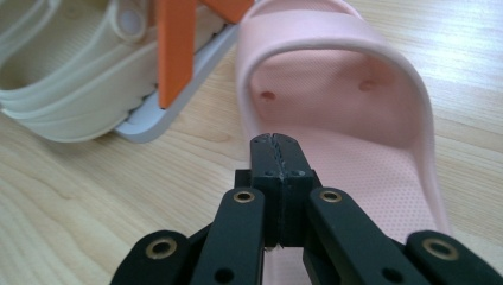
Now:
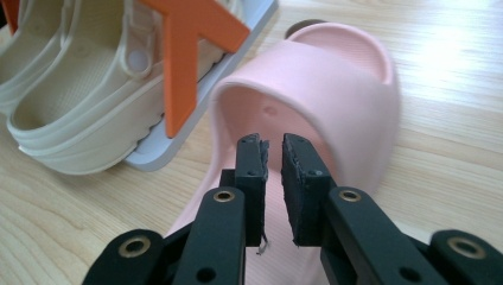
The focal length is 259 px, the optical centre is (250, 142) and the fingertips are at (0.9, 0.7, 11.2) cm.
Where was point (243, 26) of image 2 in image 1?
out of view
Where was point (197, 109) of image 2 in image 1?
[193, 81]
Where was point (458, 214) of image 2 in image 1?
[464, 200]
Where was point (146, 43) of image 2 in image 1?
[140, 4]
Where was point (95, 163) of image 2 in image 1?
[83, 130]
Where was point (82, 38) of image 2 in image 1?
out of view
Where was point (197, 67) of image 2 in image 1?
[194, 35]
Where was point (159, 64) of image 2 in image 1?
[154, 29]
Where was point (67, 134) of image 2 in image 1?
[52, 97]
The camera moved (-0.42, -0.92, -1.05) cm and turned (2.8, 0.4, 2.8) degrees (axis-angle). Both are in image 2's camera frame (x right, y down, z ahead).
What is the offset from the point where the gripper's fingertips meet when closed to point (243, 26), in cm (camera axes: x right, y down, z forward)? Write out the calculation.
In image 1: out of view, so can't triangulate
Depth by eye ≈ 25.8 cm
Right of the camera = (x − centre x) × depth ÷ focal length = (243 − 250) × 25.8 ÷ 259 = -0.7 cm
Down from the camera = (y − centre y) × depth ÷ focal length = (26 − 142) × 25.8 ÷ 259 = -11.6 cm
Offset = (right, down, depth) − fingertips = (-0.7, -11.6, 25.8) − (0.9, 0.7, 11.2) = (-1.6, -12.3, 14.6) cm
If I closed now, would that point be between the fingertips? no
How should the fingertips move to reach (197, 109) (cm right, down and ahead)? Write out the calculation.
In image 1: (193, 81)
Lens distortion: small
Corrected for the turn = (193, 81) rotated by (-2.8, -0.4, -2.8) degrees = (189, 97)
Disparity in y = 97 − 109 = -12 px
Pixels from centre = 97 − 142 = -45 px
Depth = (focal length × move down − pixels from centre × move ahead) ÷ disparity = (259 × (-0.92) − (-45) × (-1.05)) ÷ (-12) = (-238.28 − 47.25) ÷ (-12) = -285.53 ÷ (-12) = 23.8 cm
Right of the camera = (x − centre x) × depth ÷ focal length = (197 − 250) × 23.8 ÷ 259 = -4.9 cm
Down from the camera = (y − centre y) × depth ÷ focal length = (109 − 142) × 23.8 ÷ 259 = -3.0 cm
Offset = (right, down, depth) − fingertips = (-4.9, -3.0, 23.8) − (0.9, 0.7, 11.2) = (-5.8, -3.7, 12.6) cm
If I closed now, would that point be between the fingertips? no
